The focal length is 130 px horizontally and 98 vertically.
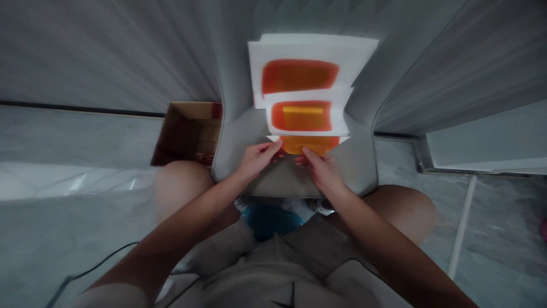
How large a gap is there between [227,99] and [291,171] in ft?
0.998

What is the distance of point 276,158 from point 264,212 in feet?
1.626

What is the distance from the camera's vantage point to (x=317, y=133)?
1.270ft

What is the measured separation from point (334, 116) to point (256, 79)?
0.256 m

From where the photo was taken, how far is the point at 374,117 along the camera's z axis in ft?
1.264

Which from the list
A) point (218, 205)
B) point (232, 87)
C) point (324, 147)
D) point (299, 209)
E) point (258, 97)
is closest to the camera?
point (218, 205)

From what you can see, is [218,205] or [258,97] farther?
[258,97]

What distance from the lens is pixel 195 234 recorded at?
9.90 inches

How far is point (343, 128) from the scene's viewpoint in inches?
15.72

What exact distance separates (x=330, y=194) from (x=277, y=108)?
0.332 m

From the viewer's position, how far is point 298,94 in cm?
37.0

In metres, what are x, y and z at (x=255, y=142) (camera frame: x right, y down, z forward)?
(-0.046, -0.042, 0.384)

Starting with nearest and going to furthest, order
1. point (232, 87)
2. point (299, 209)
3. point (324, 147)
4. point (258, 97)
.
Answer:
1. point (324, 147)
2. point (232, 87)
3. point (258, 97)
4. point (299, 209)

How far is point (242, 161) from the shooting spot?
0.298 meters

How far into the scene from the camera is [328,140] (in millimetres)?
297

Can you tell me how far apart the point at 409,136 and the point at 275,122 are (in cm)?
112.6

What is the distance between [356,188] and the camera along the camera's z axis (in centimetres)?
35.9

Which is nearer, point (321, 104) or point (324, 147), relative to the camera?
point (324, 147)

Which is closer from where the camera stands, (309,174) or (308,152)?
(308,152)

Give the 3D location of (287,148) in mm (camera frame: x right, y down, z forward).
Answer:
(36, -17, 303)

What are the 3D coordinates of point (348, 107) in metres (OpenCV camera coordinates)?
(0.224, -0.181, 0.390)

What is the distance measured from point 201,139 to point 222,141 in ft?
1.904

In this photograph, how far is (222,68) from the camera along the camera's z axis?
29.8 centimetres
